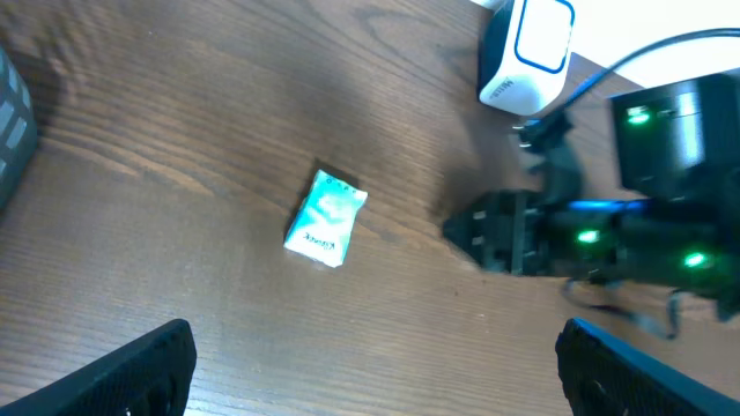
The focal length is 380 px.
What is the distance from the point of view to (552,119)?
0.318 meters

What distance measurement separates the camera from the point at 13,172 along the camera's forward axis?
26.6cm

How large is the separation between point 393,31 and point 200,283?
0.347m

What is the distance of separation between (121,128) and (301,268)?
0.196 metres

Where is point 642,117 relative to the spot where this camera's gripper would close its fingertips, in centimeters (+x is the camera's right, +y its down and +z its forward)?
(15.0, -8.5, 11.1)

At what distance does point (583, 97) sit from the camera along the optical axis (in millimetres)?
537

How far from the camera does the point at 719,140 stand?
0.616ft

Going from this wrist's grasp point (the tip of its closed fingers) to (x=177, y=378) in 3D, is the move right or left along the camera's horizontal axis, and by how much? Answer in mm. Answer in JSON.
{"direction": "left", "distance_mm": 46}

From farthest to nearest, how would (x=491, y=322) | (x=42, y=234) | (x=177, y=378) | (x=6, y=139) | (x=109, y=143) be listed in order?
1. (x=491, y=322)
2. (x=109, y=143)
3. (x=42, y=234)
4. (x=6, y=139)
5. (x=177, y=378)

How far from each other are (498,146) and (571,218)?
215mm

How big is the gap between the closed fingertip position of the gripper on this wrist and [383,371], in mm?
282

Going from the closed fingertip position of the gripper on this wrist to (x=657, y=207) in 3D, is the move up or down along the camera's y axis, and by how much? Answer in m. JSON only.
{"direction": "up", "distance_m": 0.035}

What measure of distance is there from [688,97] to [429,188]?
0.807ft

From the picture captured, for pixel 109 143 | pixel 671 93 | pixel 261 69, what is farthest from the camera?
pixel 261 69

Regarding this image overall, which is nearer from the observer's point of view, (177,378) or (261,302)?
(177,378)

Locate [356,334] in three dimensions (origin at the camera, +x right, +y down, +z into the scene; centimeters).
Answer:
(-1.6, 11.7, 35.0)

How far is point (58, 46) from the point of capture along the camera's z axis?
1.041ft

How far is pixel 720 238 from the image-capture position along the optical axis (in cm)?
19.9

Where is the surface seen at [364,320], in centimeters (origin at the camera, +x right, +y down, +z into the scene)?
(-0.8, 10.6, 35.6)

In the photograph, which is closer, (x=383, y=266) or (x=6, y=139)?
(x=6, y=139)

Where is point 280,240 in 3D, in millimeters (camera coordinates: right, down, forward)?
(-86, 29, 345)

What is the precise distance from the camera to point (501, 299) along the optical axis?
41.4 centimetres

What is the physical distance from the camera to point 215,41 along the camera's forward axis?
1.203ft

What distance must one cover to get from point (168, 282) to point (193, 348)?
0.242m

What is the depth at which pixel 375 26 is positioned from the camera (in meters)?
0.437

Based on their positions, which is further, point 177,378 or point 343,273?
point 343,273

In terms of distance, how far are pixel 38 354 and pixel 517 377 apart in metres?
0.423
